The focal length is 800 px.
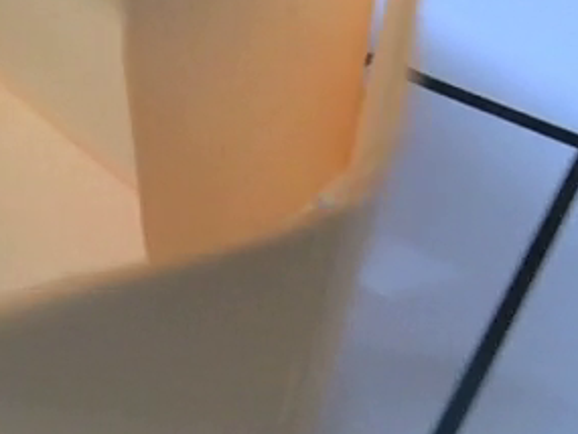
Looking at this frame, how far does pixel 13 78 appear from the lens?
18.0 cm

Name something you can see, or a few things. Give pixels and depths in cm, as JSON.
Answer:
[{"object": "pale yellow paper box", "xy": [116, 246], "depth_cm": 16.4}]

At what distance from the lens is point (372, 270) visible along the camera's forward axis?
164mm

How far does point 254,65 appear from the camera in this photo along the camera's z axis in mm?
84

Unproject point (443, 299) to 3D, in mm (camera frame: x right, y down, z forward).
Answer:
(29, 16, 161)

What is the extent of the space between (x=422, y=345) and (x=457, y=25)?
0.280 feet

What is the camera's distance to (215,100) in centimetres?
8.4

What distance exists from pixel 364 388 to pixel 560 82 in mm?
88

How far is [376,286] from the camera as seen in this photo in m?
0.16

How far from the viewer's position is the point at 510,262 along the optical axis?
16.7 cm

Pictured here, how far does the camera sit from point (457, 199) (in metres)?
0.17

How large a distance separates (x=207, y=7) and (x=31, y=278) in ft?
0.34

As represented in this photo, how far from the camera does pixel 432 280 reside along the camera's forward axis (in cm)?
16.4

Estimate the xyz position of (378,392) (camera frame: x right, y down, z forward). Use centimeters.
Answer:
(1.6, 3.2, 15.0)
